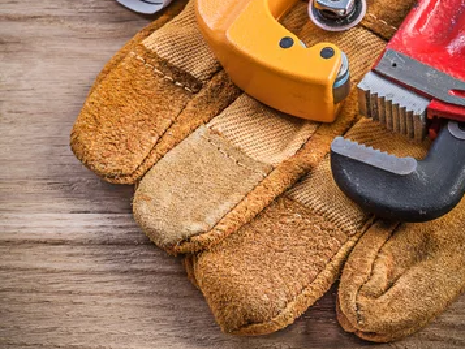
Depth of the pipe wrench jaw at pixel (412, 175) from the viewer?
43.8 centimeters
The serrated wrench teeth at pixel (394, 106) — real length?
2.5 centimeters
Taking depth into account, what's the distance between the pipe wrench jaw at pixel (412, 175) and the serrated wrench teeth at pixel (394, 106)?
2.5 centimeters
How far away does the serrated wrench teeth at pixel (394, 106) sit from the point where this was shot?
45.3 centimeters
